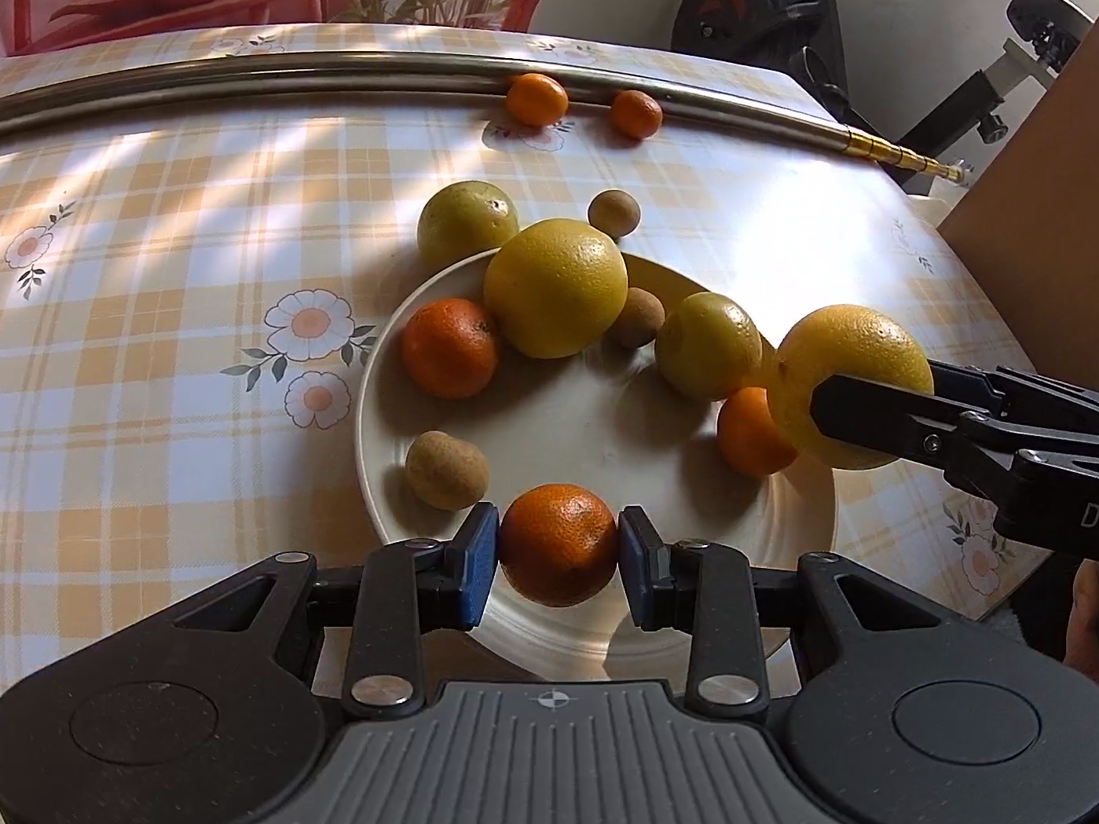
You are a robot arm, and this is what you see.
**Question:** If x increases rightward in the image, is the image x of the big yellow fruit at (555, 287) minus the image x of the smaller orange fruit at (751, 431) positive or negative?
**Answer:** negative

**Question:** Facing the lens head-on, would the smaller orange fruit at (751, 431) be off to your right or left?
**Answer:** left

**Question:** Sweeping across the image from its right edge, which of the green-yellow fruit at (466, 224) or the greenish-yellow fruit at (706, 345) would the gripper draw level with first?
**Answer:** the greenish-yellow fruit

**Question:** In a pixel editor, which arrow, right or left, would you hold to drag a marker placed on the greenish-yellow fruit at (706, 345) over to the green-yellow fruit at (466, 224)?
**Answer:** left

